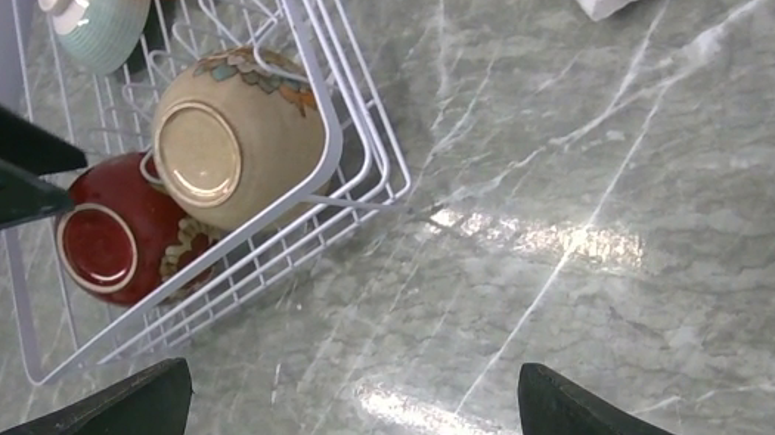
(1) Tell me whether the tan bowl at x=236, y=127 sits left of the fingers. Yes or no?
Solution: Yes.
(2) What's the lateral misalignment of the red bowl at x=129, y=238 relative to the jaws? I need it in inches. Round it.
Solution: Left by 6 in.
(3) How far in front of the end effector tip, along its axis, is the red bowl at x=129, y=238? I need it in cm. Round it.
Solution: 19 cm.
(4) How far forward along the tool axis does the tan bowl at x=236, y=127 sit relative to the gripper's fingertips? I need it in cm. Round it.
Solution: 19 cm.
